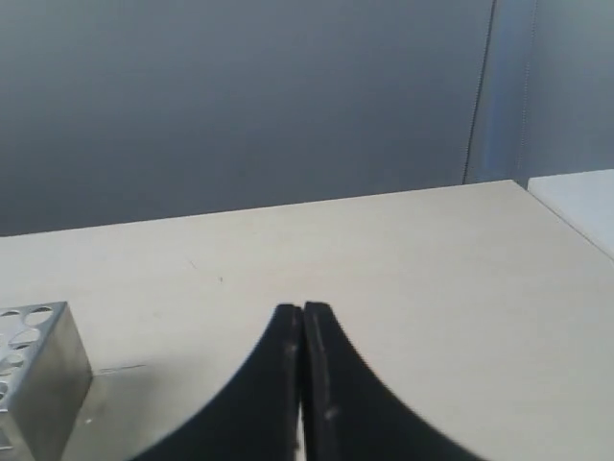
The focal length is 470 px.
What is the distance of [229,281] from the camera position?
0.557 m

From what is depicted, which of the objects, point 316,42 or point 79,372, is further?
point 316,42

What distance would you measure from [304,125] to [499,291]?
519 mm

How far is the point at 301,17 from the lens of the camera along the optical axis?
2.693ft

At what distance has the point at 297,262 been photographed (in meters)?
0.581

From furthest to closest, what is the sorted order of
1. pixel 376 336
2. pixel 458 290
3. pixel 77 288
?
pixel 77 288 → pixel 458 290 → pixel 376 336

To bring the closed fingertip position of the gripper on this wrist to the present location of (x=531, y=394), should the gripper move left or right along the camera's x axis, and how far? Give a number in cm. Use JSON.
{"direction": "right", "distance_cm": 18.4}

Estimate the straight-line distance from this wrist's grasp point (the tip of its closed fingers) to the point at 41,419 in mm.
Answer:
317

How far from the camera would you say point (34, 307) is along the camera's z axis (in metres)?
0.393

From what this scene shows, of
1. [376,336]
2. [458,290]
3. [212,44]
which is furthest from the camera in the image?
[212,44]

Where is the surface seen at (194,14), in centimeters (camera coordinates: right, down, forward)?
(-18.5, -32.5, 79.3)

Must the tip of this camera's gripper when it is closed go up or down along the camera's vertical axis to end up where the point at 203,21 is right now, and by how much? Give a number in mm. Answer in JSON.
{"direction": "up", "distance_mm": 349}

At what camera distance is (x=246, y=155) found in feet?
3.018

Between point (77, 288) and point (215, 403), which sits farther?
point (77, 288)

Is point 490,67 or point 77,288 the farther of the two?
point 490,67

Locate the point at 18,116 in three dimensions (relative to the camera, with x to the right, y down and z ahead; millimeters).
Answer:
(-500, -163, 832)

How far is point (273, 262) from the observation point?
585mm

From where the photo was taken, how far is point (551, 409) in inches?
14.67

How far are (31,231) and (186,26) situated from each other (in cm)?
50.2

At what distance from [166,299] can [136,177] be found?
43.9cm

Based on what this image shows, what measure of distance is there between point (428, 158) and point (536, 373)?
632 millimetres

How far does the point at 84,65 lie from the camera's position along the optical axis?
807 mm

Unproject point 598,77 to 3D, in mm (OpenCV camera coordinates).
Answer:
(472, -215, 770)

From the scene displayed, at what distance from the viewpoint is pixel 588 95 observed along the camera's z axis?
31.35 inches

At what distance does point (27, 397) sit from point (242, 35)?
0.658 metres

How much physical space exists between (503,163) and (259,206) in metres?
0.528

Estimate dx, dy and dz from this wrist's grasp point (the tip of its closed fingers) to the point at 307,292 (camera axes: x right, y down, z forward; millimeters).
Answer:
(3, 60, 407)
